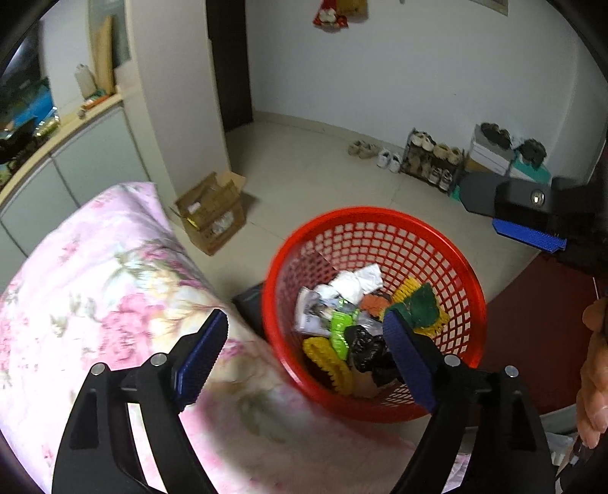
- depth at the black plastic bag at column 367, row 352: 18.3 centimetres
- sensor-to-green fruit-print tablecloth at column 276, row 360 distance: not found
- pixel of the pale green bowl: not in this picture
- pixel of the cardboard box: column 212, row 213
